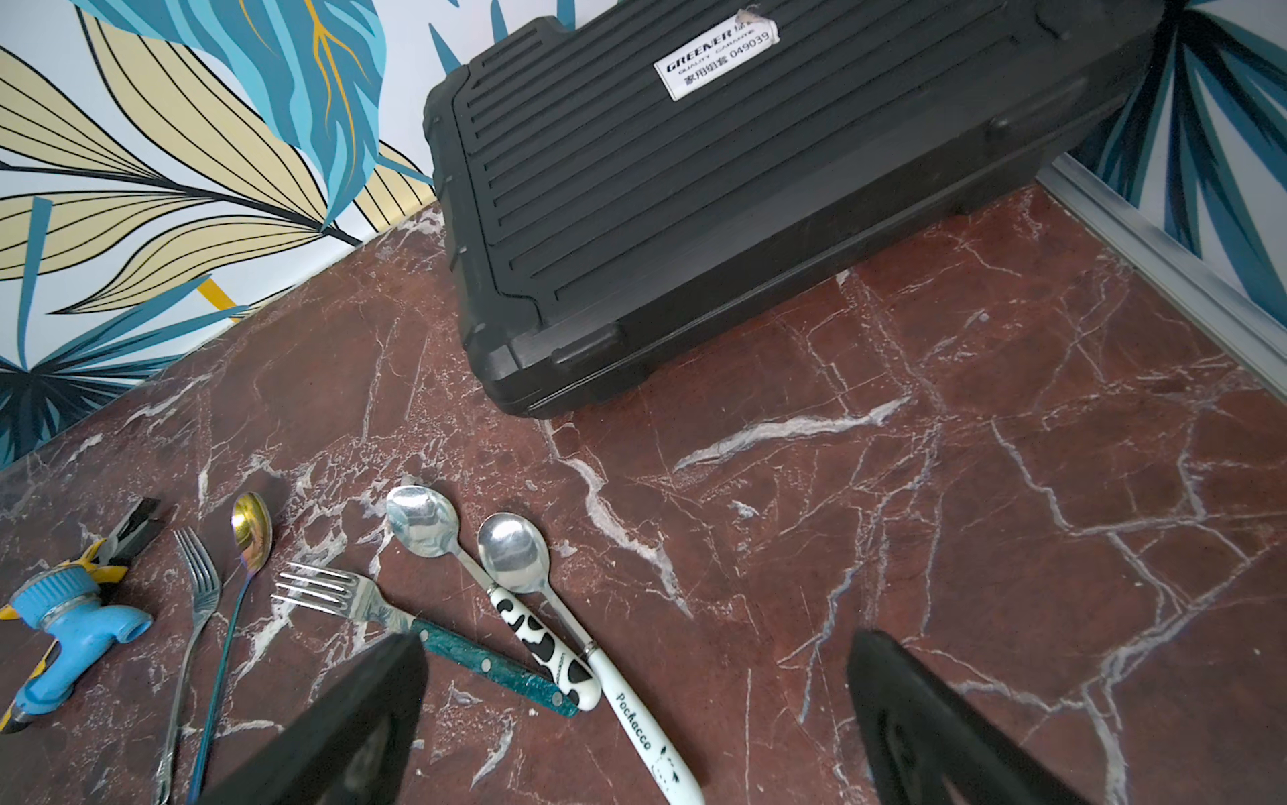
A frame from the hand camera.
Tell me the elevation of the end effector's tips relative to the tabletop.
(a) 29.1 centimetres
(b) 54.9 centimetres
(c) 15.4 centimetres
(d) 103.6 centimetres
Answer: (c)
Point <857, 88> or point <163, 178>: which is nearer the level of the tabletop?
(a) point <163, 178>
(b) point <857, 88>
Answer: (b)
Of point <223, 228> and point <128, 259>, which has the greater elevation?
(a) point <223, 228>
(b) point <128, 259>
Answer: (b)
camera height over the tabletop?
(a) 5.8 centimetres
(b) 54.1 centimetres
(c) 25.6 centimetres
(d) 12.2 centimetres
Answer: (c)
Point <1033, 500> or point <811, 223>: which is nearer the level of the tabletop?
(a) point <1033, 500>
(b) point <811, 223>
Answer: (a)
